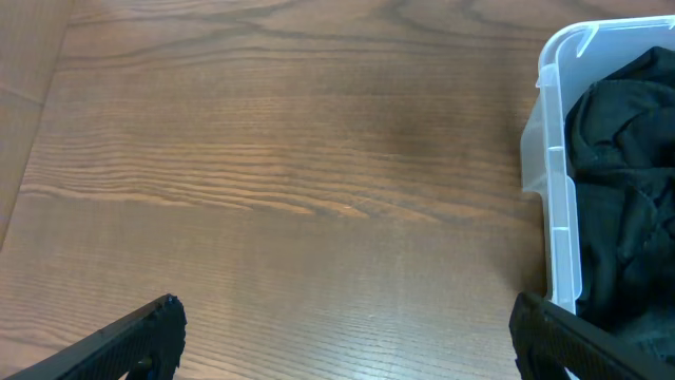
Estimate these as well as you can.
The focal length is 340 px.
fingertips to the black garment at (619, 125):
8in right / 0in up / 7in forward
